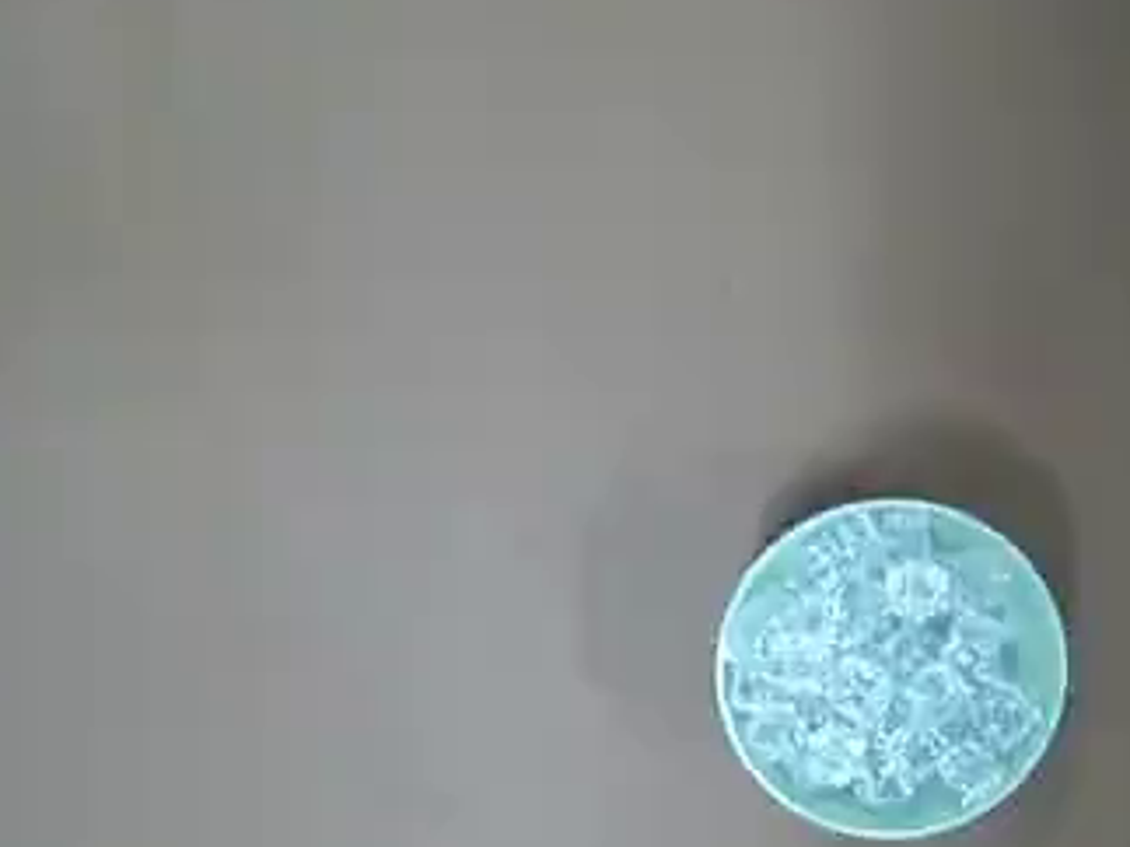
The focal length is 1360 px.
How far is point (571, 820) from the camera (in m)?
0.586
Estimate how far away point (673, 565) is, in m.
0.569
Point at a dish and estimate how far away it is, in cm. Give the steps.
Pixel: (897, 663)
Edges: (715, 668), (1068, 668)
Span in pixels = 1068 − 715 = 353 px
Actual span ≈ 13.8 cm
Distance from the camera = focal length × actual span ÷ span in pixels = 1360 × 13.8 ÷ 353 = 53.2 cm
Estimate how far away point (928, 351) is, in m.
0.556
